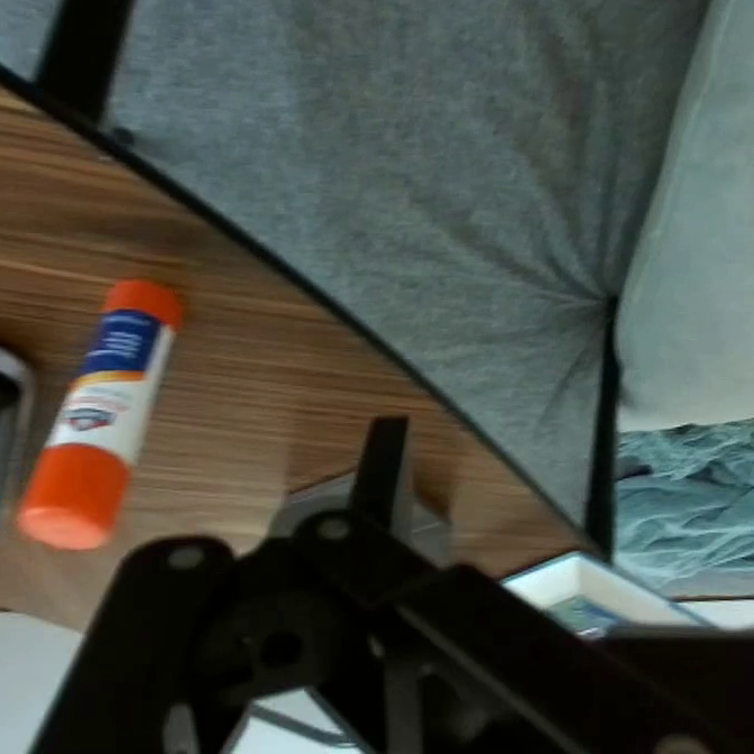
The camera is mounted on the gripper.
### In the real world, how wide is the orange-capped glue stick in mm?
Roughly 29 millimetres.

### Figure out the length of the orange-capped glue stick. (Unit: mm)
Roughly 105 millimetres.

